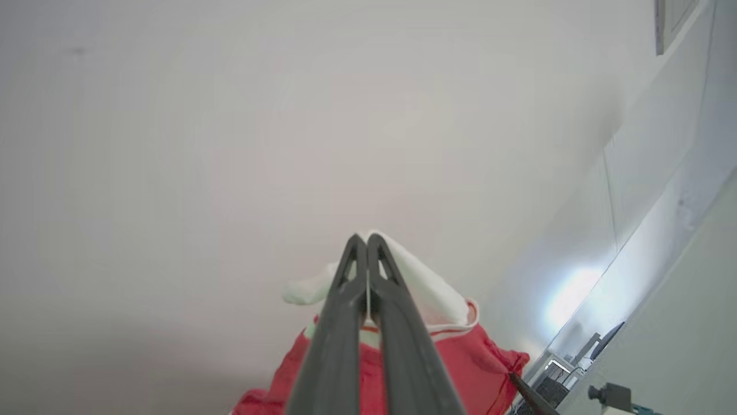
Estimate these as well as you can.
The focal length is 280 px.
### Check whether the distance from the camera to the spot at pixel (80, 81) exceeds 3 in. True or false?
True

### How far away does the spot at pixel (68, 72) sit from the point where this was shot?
I'd estimate 18.6 cm.

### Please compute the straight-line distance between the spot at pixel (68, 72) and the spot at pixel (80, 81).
About 0.8 cm apart.

